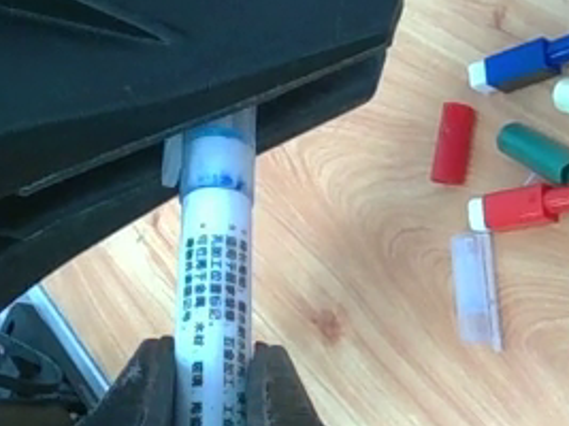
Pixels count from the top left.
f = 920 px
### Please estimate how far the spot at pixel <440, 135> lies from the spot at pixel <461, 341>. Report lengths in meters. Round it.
approx 0.08 m

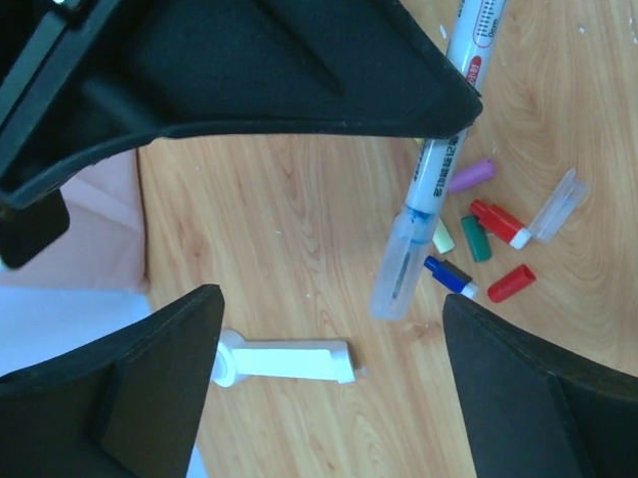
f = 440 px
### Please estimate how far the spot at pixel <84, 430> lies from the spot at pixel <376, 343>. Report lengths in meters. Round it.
approx 0.32 m

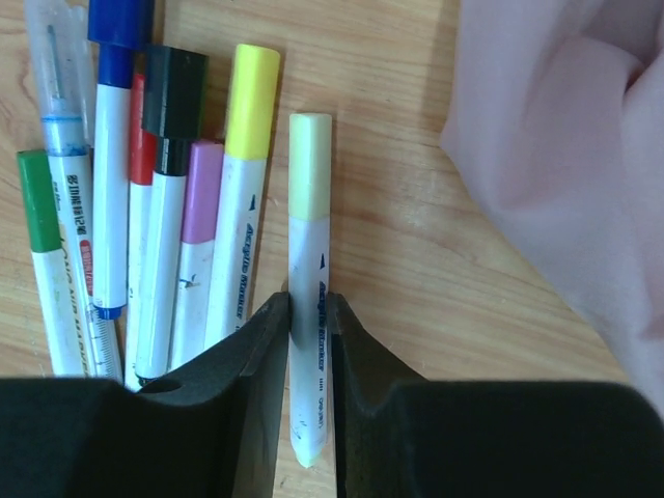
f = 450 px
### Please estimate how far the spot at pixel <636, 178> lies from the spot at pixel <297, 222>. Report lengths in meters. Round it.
approx 0.09 m

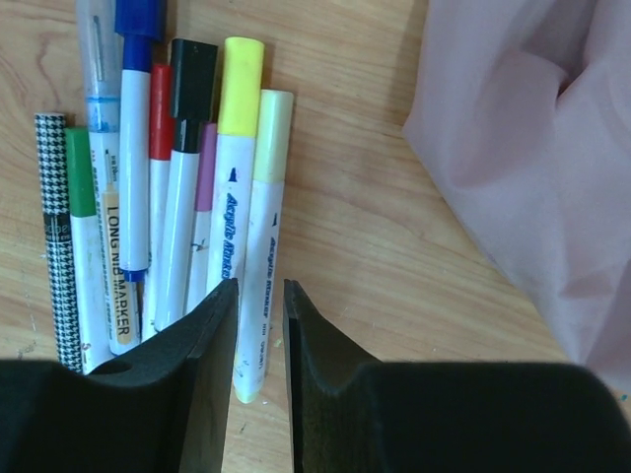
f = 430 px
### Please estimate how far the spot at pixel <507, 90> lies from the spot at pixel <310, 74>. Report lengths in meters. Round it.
approx 0.06 m

